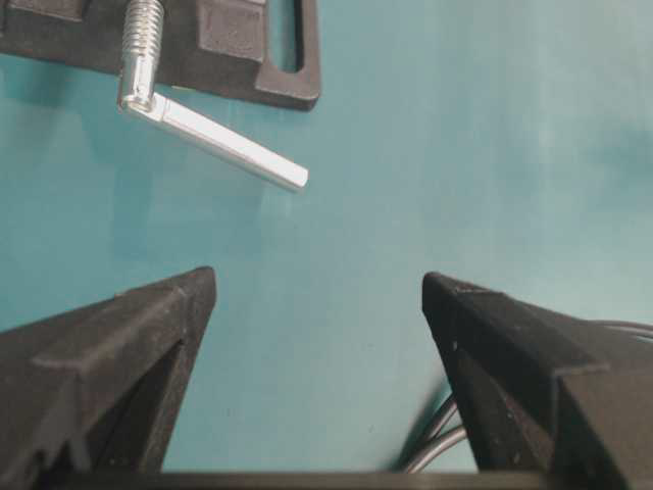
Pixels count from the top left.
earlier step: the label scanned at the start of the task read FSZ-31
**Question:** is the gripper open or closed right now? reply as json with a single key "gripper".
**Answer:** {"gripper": "open"}

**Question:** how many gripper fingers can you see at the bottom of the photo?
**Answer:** two

**Question:** For pixel (16, 254) and the vise at (297, 86), which is farther from the camera?
**Answer:** vise at (297, 86)

**Question:** How far back from the lens is pixel (185, 320), in cm?
**Answer:** 14.0

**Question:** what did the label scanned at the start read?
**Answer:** FSZ-31

**Question:** Estimate the depth separation of pixel (603, 45) relative to pixel (387, 328). [cm]
**Answer:** 15.4

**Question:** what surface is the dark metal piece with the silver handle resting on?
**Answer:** a teal tabletop

**Question:** please estimate depth for pixel (281, 225)
[cm]
**Answer:** 28.0

